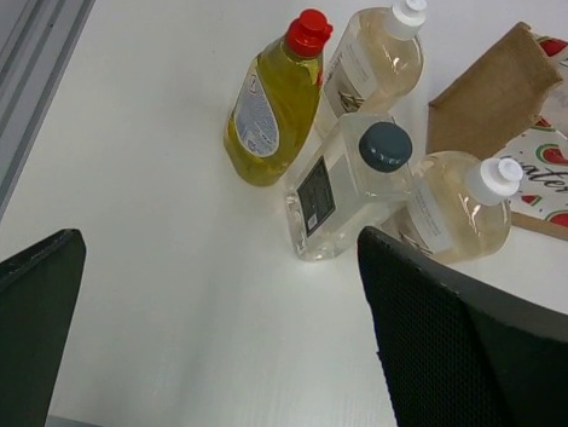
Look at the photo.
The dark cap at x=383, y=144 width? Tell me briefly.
Close to 3.5 cm.
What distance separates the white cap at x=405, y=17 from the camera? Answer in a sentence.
The white cap at x=405, y=17 sits about 38.8 cm away.
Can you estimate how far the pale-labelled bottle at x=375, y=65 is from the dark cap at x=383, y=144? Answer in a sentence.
I'd say 11.8 cm.
